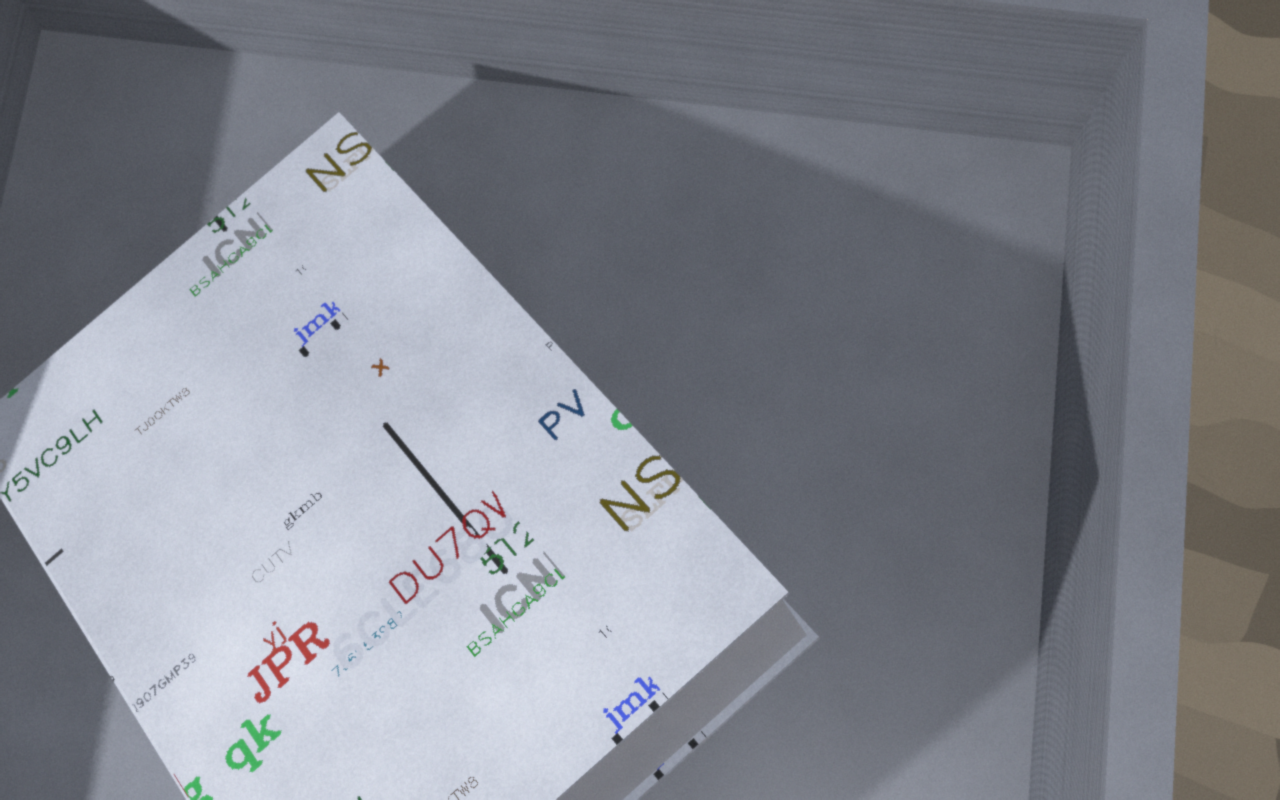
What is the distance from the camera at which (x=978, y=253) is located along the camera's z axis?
45.5 cm

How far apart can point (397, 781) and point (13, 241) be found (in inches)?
7.77

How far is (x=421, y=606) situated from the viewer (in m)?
0.36

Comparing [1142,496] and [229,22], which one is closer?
[1142,496]

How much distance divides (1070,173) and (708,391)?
11.1 centimetres

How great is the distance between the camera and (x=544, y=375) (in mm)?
373

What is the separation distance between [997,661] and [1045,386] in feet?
0.23

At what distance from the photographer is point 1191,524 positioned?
1.445ft

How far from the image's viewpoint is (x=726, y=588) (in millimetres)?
339

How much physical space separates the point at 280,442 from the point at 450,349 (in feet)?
0.14

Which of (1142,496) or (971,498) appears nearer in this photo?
(1142,496)

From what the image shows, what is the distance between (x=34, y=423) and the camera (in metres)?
0.41

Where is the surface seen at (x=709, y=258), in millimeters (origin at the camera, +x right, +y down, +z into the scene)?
(18, -36, 455)

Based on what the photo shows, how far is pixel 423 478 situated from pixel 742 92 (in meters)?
0.15

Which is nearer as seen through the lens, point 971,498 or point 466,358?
point 466,358

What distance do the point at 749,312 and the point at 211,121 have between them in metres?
0.15

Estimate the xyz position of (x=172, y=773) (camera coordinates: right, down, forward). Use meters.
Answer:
(-0.095, 0.076, 0.360)

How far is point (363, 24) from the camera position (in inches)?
17.48

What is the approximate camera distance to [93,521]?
0.39 metres

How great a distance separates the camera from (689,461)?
17.37 inches

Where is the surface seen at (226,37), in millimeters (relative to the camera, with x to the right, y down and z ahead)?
(-108, -94, 461)
